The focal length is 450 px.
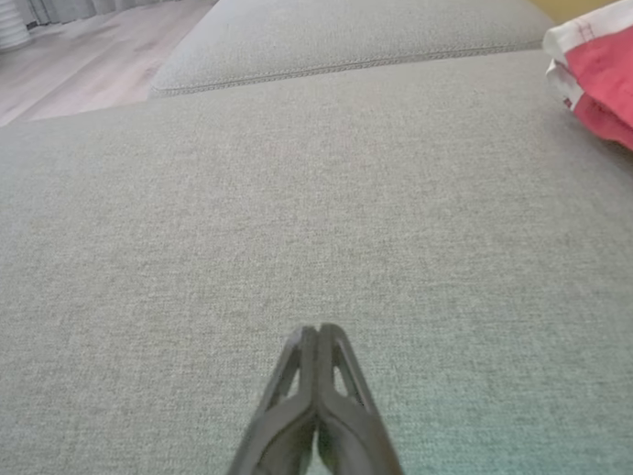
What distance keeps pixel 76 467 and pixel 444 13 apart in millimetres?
634

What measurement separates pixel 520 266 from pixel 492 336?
1.47 inches

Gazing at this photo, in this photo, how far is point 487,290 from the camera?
169mm

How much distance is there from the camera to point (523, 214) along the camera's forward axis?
0.655ft

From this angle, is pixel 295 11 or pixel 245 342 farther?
pixel 295 11

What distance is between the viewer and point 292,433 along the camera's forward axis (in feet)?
0.23

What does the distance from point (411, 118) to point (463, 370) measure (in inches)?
7.18

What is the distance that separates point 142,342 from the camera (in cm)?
16.9

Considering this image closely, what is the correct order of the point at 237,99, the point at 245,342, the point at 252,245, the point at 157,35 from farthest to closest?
the point at 157,35 → the point at 237,99 → the point at 252,245 → the point at 245,342

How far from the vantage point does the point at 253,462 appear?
6.4cm

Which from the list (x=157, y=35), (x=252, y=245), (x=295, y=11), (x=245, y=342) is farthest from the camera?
(x=157, y=35)

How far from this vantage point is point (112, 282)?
19.7 cm

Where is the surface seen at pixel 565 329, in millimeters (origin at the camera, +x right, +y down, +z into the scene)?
(85, 31, 152)

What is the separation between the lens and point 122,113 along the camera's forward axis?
0.38 metres

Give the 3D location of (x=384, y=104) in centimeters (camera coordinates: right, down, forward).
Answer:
(4.4, -8.6, 31.3)

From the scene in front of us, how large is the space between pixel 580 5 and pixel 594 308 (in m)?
0.61

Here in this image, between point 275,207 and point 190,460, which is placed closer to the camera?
point 190,460

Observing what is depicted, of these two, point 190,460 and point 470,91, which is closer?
point 190,460

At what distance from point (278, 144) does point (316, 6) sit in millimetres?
485

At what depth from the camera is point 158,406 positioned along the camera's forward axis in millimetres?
148

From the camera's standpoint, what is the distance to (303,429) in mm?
72

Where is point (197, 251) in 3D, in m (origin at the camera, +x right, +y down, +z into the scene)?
(-0.054, 0.007, 0.205)

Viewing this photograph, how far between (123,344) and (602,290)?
0.18 metres
